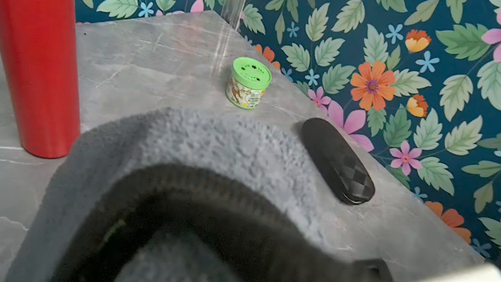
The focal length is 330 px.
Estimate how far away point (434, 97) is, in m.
0.54
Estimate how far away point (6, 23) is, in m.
0.27
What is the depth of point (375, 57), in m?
0.59
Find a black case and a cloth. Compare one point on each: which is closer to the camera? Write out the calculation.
Black case: pixel (339, 160), depth ≈ 49.3 cm
Cloth: pixel (202, 151), depth ≈ 6.7 cm
Comparison: 6.7 < 49.3
Answer: cloth
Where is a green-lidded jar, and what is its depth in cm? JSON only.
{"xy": [250, 83], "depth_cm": 50.1}
